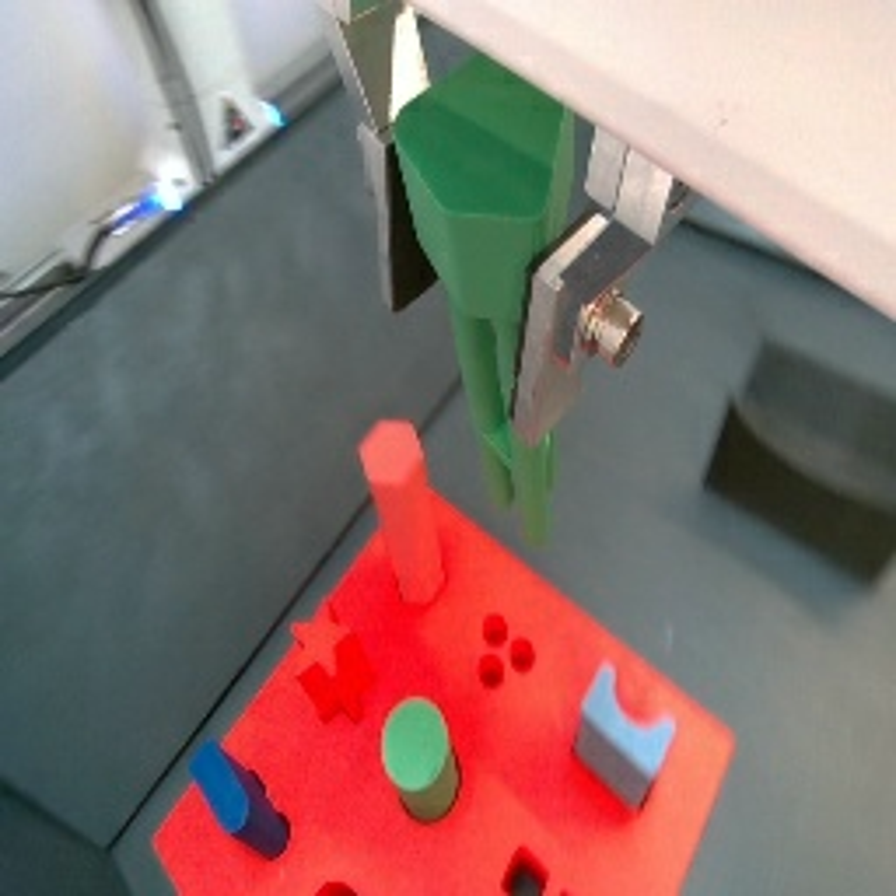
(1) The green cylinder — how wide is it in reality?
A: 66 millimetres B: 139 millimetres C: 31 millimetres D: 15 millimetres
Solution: C
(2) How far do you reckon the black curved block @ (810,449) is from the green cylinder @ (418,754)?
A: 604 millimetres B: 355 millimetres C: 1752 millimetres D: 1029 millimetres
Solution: B
